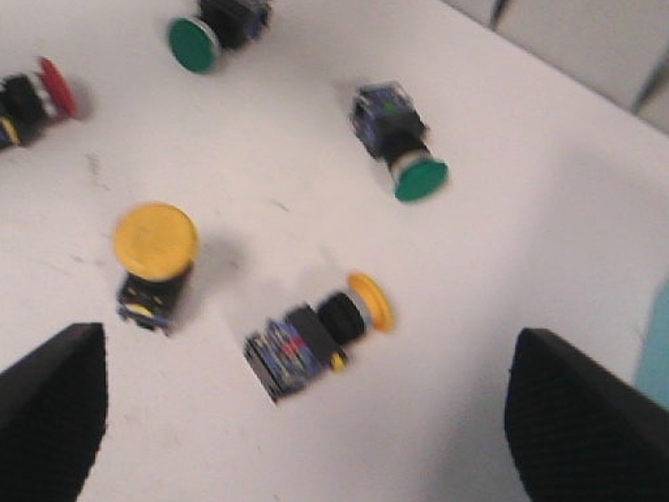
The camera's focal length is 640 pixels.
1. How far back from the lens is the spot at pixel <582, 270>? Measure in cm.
44 cm.
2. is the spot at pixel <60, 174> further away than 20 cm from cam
Yes.
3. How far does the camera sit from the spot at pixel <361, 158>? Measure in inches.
17 in.
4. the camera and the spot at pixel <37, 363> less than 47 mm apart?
No.
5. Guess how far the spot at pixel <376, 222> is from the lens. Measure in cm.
42 cm.
